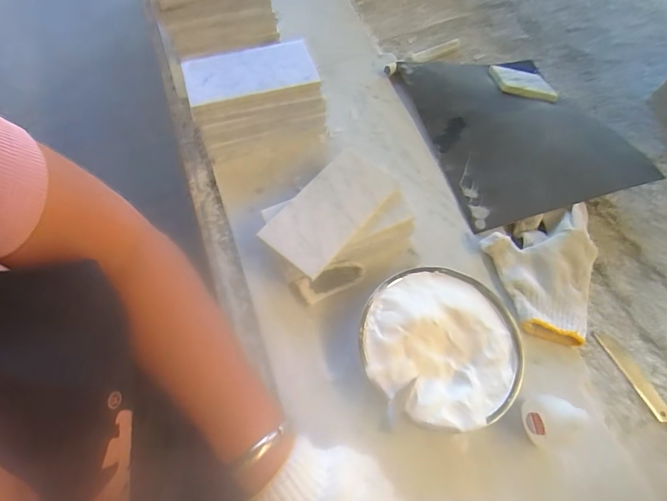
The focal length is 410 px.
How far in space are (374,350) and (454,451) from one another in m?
0.117

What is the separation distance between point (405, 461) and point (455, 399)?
0.071 meters

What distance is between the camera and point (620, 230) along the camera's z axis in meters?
0.498

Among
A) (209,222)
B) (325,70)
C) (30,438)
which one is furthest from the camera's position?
(325,70)

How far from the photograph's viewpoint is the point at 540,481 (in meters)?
0.369

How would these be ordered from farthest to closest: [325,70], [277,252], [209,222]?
[325,70] > [209,222] > [277,252]

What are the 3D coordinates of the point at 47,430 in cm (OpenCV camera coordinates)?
(-14.5, 9.2, 20.0)

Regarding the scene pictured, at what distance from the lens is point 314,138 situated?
511 mm

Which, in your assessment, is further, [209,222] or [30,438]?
[209,222]

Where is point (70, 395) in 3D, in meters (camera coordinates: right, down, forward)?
(-0.140, 0.077, 0.210)

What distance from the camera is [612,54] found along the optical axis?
624 mm

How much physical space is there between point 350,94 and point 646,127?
1.326ft

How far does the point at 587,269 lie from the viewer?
1.487 feet

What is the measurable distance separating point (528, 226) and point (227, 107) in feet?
1.191

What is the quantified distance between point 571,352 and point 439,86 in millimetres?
351

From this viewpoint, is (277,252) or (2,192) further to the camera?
(277,252)

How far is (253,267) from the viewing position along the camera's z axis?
1.454 feet

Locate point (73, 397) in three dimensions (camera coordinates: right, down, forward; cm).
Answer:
(-13.9, 7.9, 21.1)

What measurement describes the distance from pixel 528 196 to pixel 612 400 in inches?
8.73

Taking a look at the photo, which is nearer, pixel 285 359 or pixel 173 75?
pixel 285 359

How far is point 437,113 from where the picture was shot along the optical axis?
522 millimetres

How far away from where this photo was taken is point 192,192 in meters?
0.495

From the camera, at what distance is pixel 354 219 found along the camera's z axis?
421 mm
